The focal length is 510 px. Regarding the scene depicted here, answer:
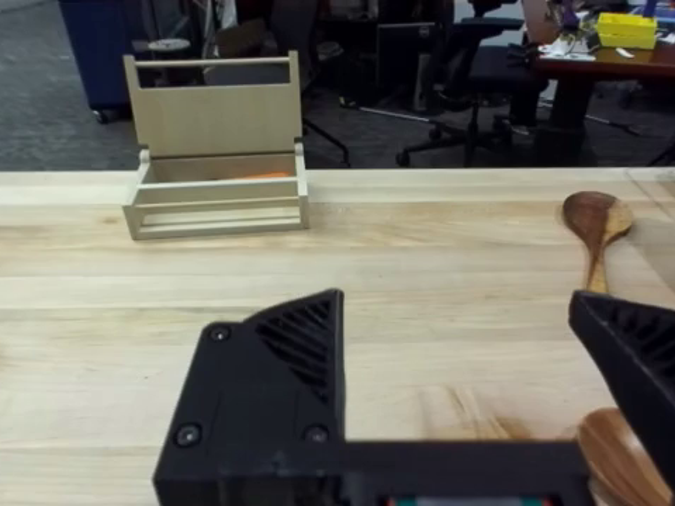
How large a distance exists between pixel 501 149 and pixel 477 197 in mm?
2425

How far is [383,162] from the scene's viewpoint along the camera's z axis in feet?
9.271

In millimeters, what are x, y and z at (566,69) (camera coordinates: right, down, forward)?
(672, -539, 1500)

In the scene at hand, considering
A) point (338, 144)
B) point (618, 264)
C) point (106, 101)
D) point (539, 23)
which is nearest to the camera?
point (618, 264)

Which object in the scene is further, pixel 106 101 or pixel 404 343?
pixel 106 101

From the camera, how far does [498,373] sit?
385mm

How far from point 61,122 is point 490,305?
3561 mm

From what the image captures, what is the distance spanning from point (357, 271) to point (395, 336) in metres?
0.092

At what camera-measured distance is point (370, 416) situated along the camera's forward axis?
356 mm

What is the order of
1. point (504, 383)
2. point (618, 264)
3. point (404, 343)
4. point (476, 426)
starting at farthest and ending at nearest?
point (618, 264) → point (404, 343) → point (504, 383) → point (476, 426)

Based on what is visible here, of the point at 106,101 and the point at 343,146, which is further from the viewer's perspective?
the point at 106,101

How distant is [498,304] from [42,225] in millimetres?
488

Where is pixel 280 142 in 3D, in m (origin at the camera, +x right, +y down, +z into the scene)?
(-0.067, -0.131, 0.609)

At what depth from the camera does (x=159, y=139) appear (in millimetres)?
595

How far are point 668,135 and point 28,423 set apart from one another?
361.5 centimetres

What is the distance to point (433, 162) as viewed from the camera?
2.805 metres

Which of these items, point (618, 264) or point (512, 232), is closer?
point (618, 264)

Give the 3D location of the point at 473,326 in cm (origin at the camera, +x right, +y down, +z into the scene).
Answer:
(11.4, 6.2, 42.6)

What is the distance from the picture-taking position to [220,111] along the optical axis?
1.923ft

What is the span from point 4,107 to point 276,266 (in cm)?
393.9

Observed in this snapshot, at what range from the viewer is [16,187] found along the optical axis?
2.116ft

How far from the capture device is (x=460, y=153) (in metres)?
2.888

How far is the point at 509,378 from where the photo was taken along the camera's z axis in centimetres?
38.0
